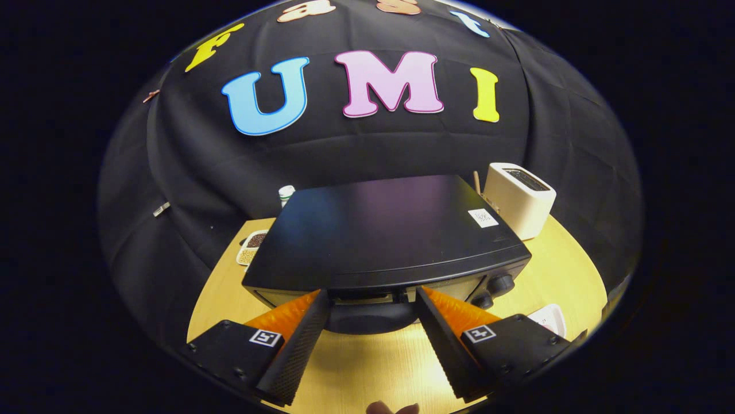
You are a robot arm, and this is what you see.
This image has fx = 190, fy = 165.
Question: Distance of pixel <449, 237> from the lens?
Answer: 18.8 cm

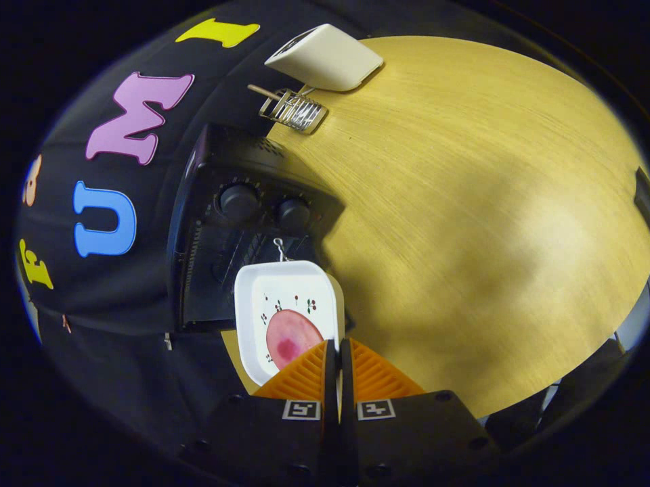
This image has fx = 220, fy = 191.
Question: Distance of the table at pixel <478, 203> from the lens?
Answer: 17.5 cm

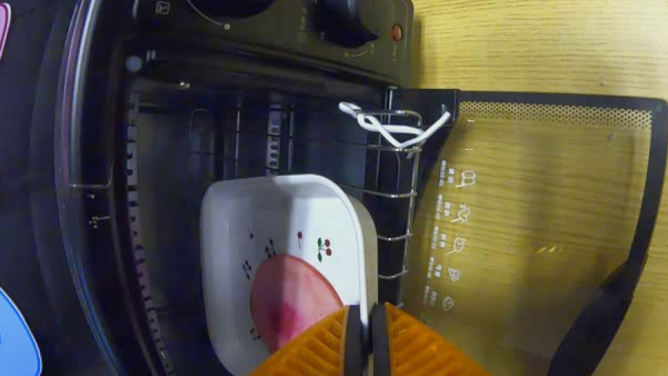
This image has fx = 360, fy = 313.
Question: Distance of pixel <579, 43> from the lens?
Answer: 16.1 cm

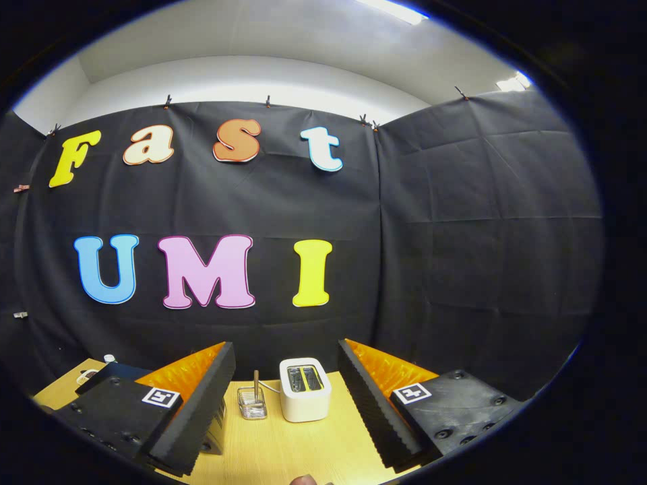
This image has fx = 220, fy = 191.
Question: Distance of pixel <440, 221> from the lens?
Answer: 85.9 cm

